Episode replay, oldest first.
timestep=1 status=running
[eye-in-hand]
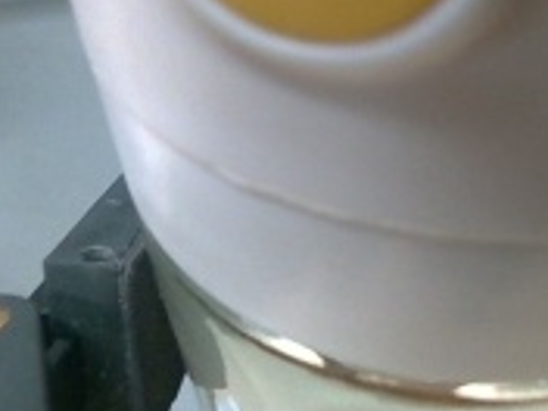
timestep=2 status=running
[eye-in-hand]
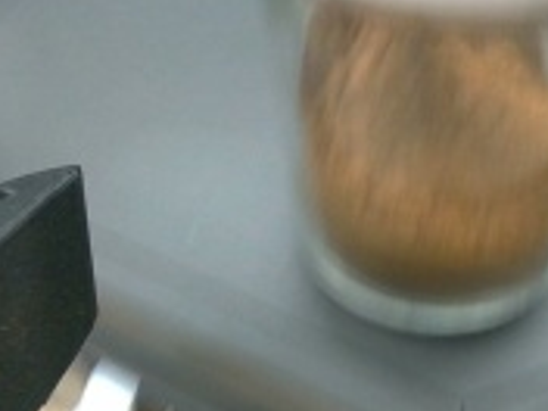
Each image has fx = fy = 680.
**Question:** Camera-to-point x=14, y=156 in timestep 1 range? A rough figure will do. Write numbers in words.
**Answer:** Twenty-five centimetres.

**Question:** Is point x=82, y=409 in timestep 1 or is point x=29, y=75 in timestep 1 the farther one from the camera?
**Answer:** Point x=29, y=75 in timestep 1.

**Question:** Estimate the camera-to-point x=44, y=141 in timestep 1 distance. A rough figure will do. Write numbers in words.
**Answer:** Twenty-five centimetres.

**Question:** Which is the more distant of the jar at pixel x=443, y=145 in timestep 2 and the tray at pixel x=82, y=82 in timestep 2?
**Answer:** The tray.

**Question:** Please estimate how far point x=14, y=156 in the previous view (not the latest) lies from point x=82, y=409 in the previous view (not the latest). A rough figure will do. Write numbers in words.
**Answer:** Nineteen centimetres.

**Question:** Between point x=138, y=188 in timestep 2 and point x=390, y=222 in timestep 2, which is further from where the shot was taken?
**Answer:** Point x=138, y=188 in timestep 2.

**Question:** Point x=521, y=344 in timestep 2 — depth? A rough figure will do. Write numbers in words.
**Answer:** Seventeen centimetres.

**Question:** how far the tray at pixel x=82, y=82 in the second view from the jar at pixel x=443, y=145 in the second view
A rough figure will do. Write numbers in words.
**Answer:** Fourteen centimetres.

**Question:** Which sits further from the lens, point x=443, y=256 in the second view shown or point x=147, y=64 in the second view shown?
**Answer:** Point x=147, y=64 in the second view shown.

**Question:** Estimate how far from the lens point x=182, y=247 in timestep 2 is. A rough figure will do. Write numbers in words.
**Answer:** Nineteen centimetres.

